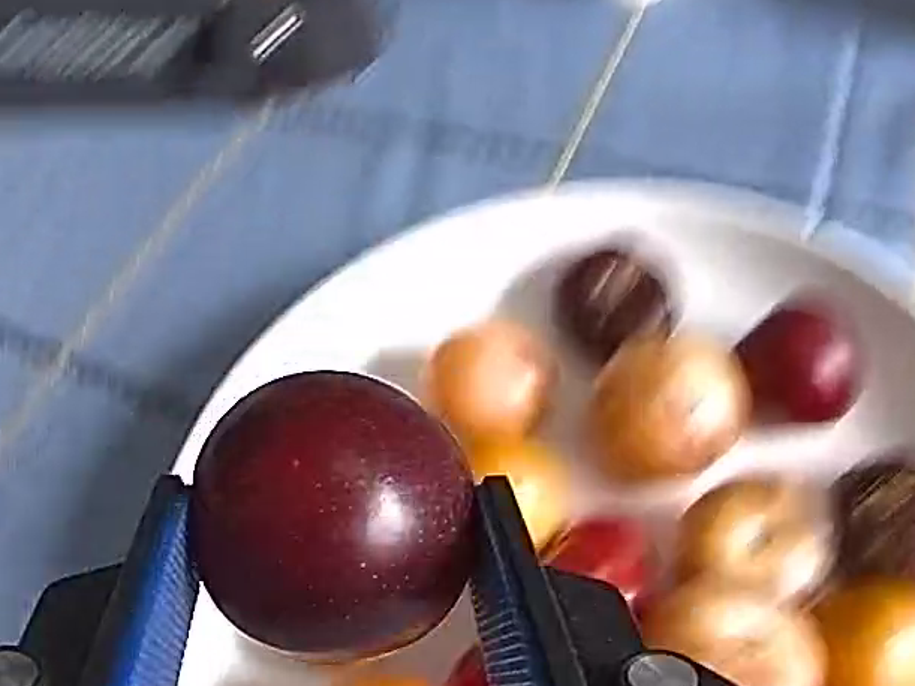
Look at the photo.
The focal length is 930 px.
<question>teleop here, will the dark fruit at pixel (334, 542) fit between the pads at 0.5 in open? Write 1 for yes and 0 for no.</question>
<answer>0</answer>
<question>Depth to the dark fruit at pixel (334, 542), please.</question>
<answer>Roughly 4.1 in.</answer>
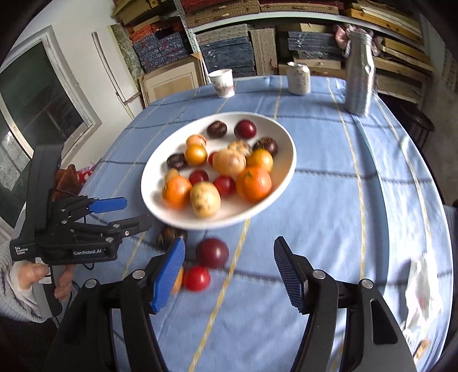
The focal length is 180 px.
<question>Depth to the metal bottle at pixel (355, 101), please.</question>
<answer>Roughly 11.4 in.</answer>
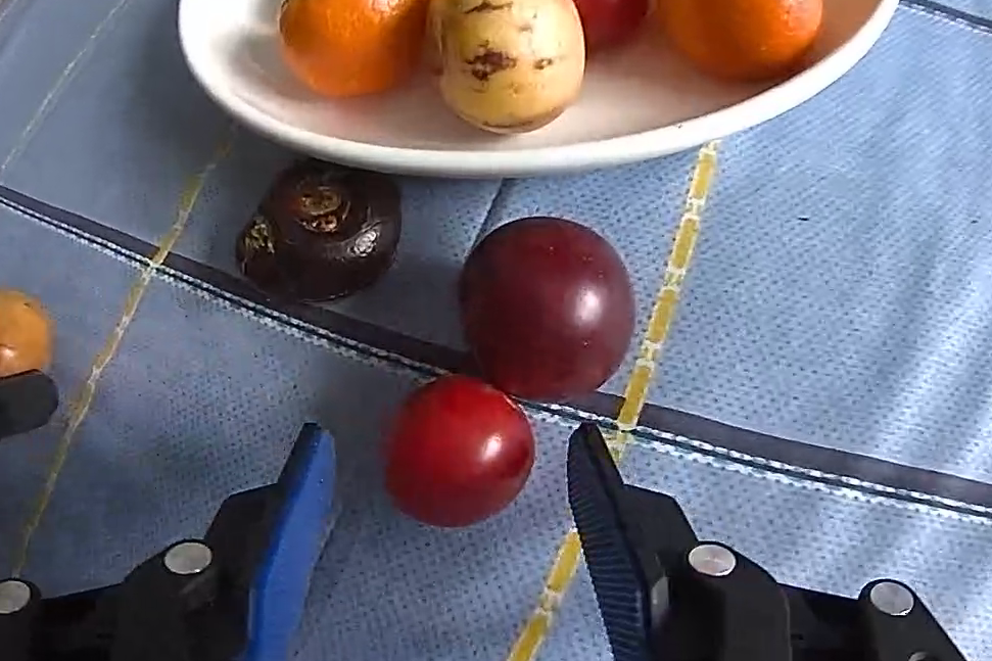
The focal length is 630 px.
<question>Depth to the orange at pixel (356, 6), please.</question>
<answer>Roughly 6.0 in.</answer>
